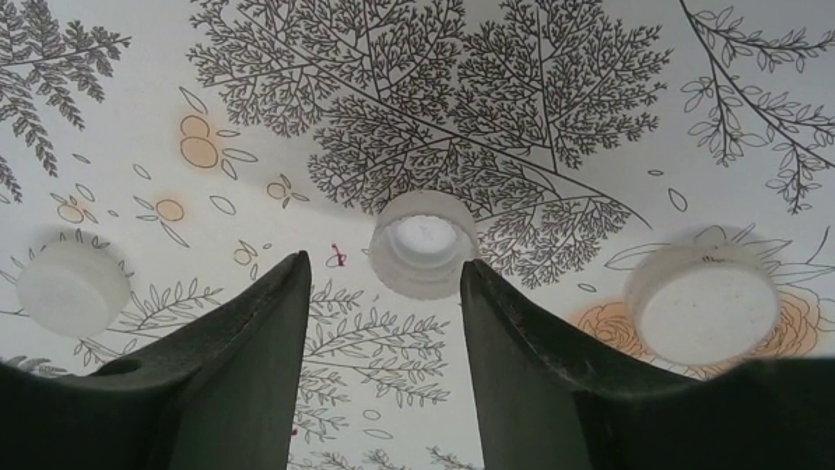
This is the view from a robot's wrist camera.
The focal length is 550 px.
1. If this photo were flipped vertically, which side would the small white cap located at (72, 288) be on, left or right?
Left
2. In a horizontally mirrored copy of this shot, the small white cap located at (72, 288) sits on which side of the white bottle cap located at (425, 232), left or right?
Right
